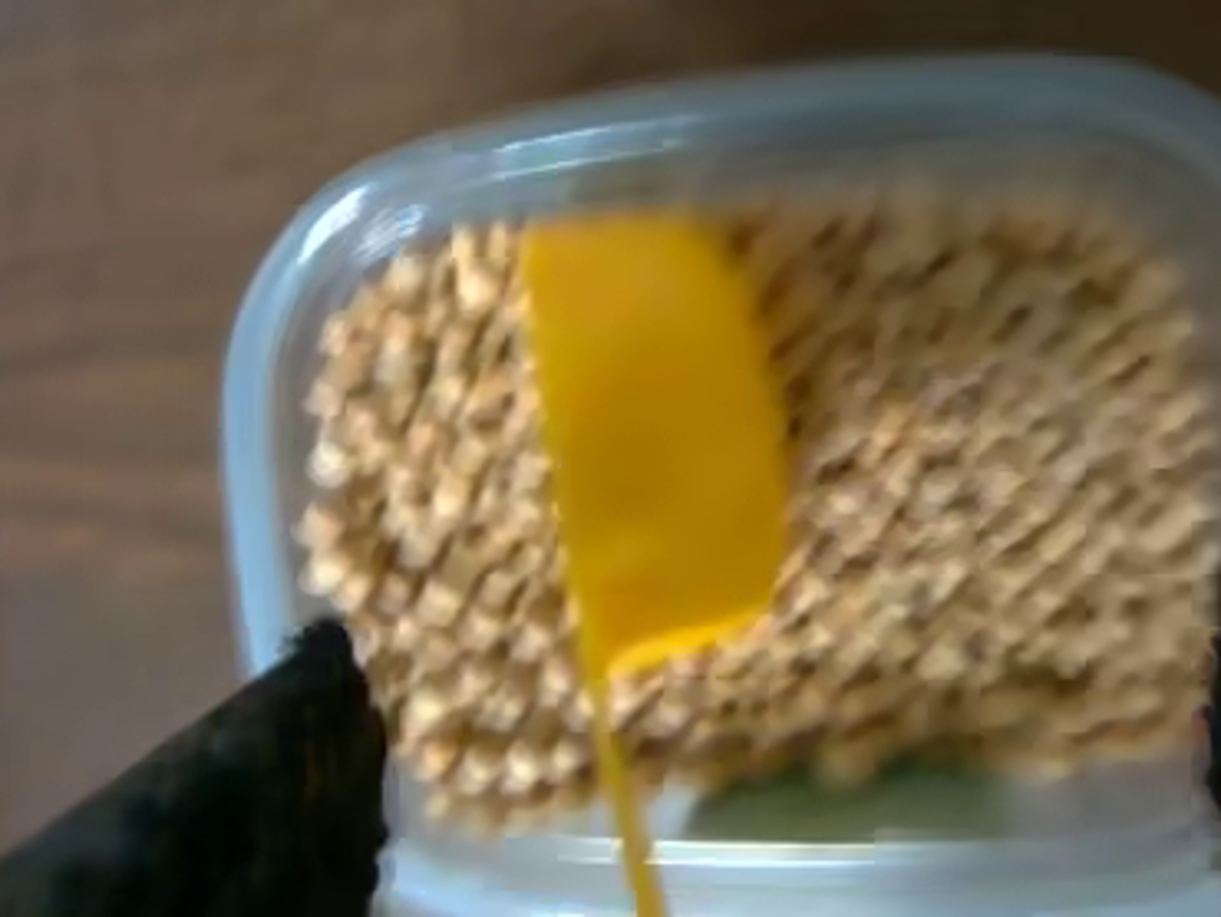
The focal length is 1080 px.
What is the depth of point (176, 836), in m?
0.064
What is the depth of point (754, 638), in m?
0.167
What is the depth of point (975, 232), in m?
0.161
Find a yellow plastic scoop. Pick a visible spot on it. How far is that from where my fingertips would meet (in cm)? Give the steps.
Where the fingertips would meet: at (756, 710), depth: about 9.5 cm
Yellow plastic scoop: at (661, 443), depth: about 15.0 cm
Ahead = object depth - fingertip depth = 15.0 - 9.5 = 5.5 cm
Right of the fingertips: about -1.3 cm
Down from the fingertips: about -1.7 cm
Total distance = sqrt(ahead^2 + right^2 + down^2) = sqrt(5.5^2 + (-1.3)^2 + (-1.7)^2) = 5.9 cm
